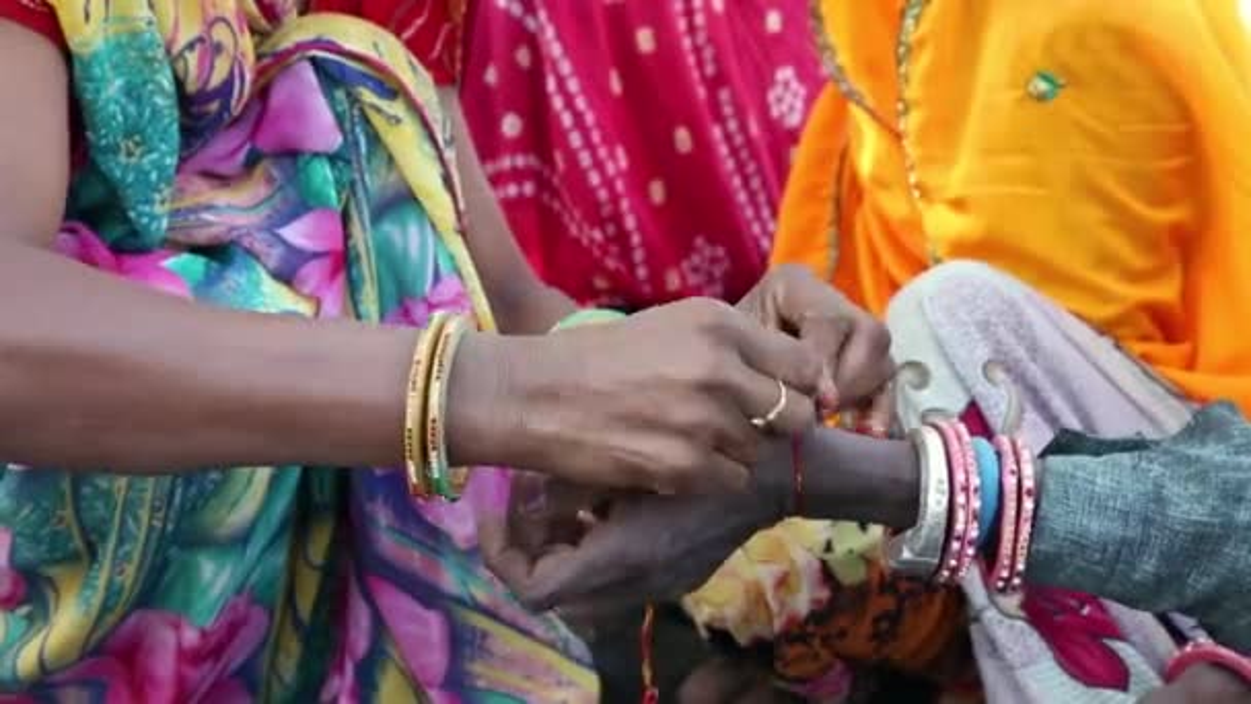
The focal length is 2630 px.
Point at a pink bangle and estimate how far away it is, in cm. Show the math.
Pixel: (955, 507)
Edges: (951, 583), (953, 427)
Size in pixels = √((953 - 951)² + (583 - 427)²) = 156 px
Real size ≈ 6.4 cm
Distance = focal length × real size / size in pixels = 2630 × 6.4 / 156 = 107.9 cm
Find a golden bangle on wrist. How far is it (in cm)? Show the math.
Pixel: (433, 410)
Edges: (426, 497), (437, 313)
Size in pixels = √((437 - 426)² + (497 - 313)²) = 184 px
Real size ≈ 6.4 cm
Distance = focal length × real size / size in pixels = 2630 × 6.4 / 184 = 91.5 cm
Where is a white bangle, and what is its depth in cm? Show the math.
Pixel: (931, 511)
Edges: (914, 575), (937, 431)
Size in pixels = √((937 - 914)² + (575 - 431)²) = 146 px
Real size ≈ 6.0 cm
Distance = focal length × real size / size in pixels = 2630 × 6.0 / 146 = 108.1 cm
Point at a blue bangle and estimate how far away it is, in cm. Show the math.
Pixel: (988, 488)
Edges: (984, 439), (988, 540)
Size in pixels = √((988 - 984)² + (540 - 439)²) = 101 px
Real size ≈ 4.1 cm
Distance = focal length × real size / size in pixels = 2630 × 4.1 / 101 = 106.8 cm
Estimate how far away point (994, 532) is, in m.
1.08
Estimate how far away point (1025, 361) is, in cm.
127.5
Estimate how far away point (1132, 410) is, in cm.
128.0
